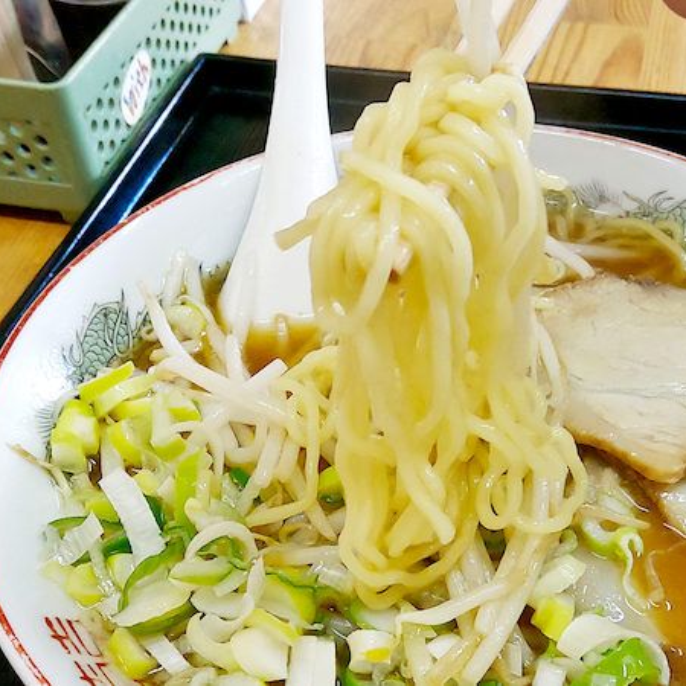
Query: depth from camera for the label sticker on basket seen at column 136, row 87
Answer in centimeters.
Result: 35 cm
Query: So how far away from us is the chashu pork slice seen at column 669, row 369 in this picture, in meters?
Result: 0.28 m
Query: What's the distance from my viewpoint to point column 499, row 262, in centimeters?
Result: 22 cm
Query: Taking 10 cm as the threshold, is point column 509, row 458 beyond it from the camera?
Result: yes
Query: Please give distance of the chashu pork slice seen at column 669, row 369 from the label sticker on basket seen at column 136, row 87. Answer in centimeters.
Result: 18 cm
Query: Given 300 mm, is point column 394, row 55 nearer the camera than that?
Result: no
